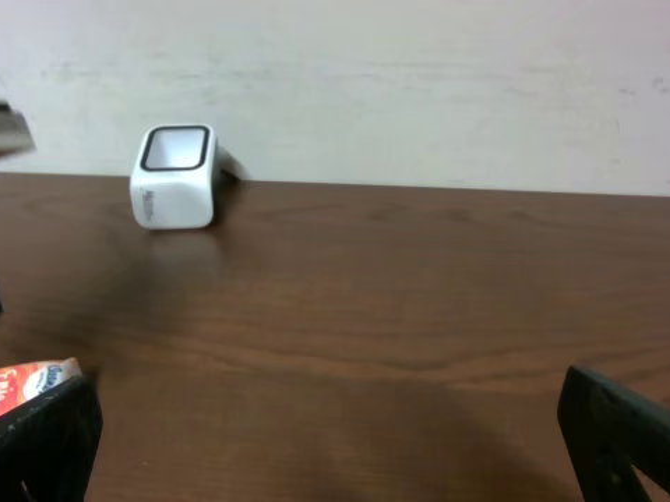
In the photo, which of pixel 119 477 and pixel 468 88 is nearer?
pixel 119 477

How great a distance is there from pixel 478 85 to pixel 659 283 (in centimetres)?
28.0

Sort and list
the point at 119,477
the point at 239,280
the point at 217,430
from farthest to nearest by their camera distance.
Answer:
the point at 239,280
the point at 217,430
the point at 119,477

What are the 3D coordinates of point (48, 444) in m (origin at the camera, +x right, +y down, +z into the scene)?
(-0.050, 0.034, 0.077)

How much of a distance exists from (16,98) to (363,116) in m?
0.47

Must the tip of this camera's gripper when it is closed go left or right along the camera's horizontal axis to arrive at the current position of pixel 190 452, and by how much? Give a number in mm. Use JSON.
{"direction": "left", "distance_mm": 83}

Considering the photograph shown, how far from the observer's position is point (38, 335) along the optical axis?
355 mm

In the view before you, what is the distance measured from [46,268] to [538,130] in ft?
1.85

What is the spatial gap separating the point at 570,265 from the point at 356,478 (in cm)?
30.4

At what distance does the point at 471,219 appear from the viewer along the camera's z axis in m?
0.52

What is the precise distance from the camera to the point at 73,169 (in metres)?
0.64

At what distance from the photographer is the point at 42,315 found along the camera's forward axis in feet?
1.23

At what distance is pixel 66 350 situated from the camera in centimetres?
33.9

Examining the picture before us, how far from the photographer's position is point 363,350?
1.118ft

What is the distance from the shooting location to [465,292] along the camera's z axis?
1.322 feet

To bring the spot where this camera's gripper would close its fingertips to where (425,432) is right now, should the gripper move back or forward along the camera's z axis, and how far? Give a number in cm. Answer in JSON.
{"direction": "forward", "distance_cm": 18.5}

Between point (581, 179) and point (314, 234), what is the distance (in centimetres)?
34.6

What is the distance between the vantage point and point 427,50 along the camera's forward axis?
0.51 metres

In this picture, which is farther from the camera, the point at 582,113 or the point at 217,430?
the point at 582,113

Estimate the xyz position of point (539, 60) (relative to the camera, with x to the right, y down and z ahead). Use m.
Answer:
(0.228, -0.212, 0.506)

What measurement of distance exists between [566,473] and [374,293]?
0.19 meters

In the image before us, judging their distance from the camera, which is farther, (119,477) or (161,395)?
(161,395)

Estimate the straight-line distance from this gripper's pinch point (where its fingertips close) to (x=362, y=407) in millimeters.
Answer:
212

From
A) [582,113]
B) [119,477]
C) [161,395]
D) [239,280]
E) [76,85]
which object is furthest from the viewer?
[76,85]

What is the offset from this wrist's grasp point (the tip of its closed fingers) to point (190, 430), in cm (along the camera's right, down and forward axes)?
(-8.8, 7.8, 18.5)

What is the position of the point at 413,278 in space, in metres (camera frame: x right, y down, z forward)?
(0.073, 0.025, 0.422)

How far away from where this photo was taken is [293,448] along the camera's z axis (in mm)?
270
